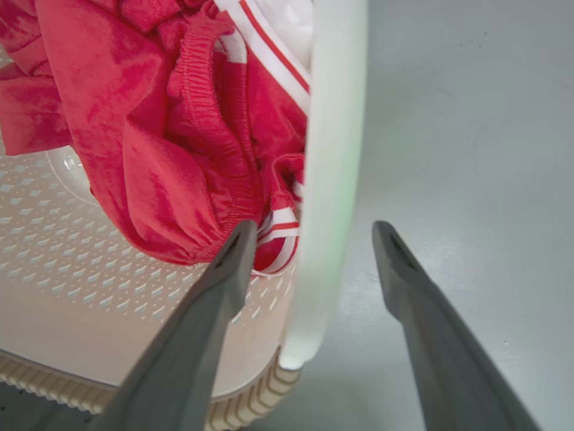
When the surface at (x=88, y=233) and the surface at (x=69, y=351) are compared by distance to the camera, the closer is the surface at (x=69, y=351).
From where the picture was taken, the surface at (x=353, y=379) is about 12 inches away.
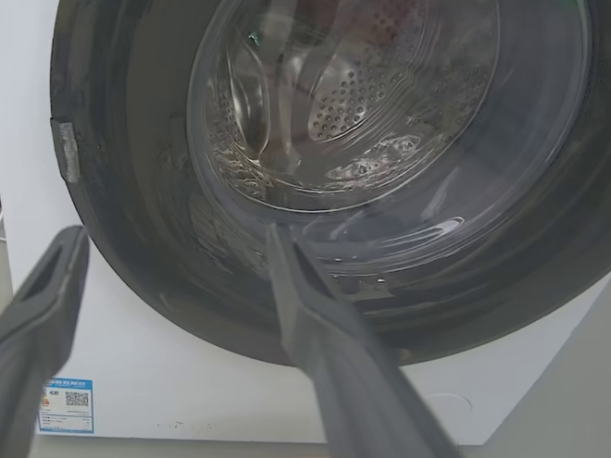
When the surface at (x=543, y=328) and the surface at (x=578, y=405) are compared by distance to the camera, the closer is the surface at (x=543, y=328).
From where the picture was taken, the surface at (x=86, y=354) is about 18 inches away.
